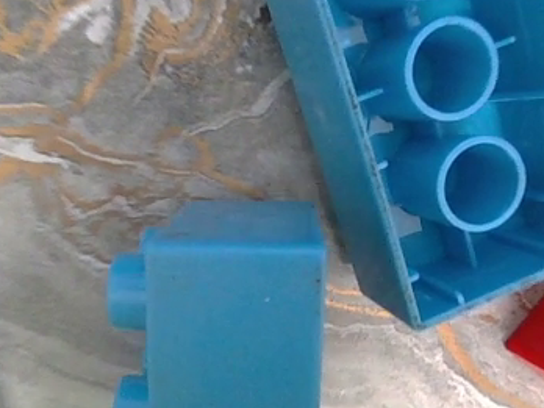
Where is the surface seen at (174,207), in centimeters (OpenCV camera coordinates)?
(-1.6, 0.1, 9.9)

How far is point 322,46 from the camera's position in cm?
8.1

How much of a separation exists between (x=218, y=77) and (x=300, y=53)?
0.01 meters

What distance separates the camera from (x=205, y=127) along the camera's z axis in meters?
0.10

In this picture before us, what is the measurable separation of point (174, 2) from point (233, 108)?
1.8 cm

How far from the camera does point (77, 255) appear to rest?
96mm

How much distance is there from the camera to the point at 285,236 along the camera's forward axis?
7.0cm

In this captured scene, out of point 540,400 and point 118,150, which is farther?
point 540,400

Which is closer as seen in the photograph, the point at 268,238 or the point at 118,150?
the point at 268,238

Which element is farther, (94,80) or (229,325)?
(94,80)

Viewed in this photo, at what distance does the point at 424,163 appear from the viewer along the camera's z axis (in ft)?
0.28

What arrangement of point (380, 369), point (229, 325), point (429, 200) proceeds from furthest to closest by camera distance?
1. point (380, 369)
2. point (429, 200)
3. point (229, 325)

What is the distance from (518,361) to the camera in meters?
0.12

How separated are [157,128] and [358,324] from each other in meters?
0.05

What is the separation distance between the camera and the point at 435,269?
0.313 ft

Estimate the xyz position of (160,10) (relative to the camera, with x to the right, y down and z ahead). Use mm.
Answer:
(-17, -29, 94)

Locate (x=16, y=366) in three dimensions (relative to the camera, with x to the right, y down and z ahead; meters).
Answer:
(-0.042, 0.027, 0.095)

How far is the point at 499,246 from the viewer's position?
3.77 inches

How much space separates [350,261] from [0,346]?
0.197ft

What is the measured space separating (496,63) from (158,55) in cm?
4.8

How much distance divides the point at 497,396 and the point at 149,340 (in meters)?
0.08

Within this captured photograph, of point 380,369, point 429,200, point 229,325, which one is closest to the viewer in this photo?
point 229,325

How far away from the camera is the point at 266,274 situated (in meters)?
0.07
